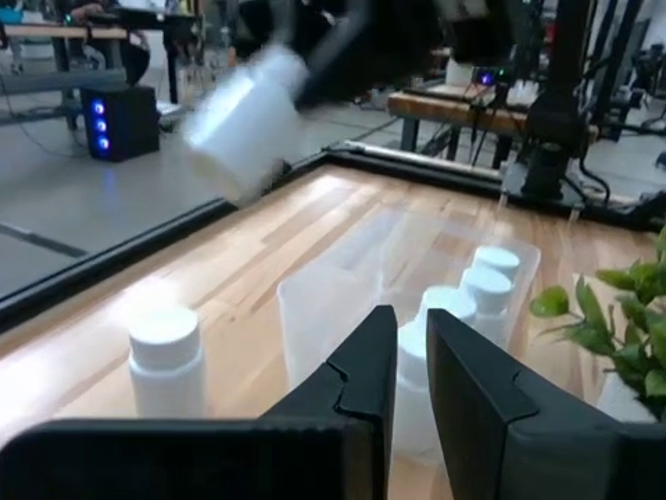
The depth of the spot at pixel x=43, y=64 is 137.5 inches.
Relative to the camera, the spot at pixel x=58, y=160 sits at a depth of 131.9 inches.
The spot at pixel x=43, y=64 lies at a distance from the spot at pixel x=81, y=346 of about 156.0 inches.
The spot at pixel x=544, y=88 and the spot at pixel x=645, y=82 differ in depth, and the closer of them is the spot at pixel x=544, y=88.
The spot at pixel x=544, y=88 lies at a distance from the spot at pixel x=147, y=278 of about 22.3 inches.
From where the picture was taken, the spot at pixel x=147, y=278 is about 16.8 inches away.
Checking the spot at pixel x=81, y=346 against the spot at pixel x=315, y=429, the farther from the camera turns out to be the spot at pixel x=81, y=346.
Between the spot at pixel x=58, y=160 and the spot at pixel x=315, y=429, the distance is 153.0 inches.
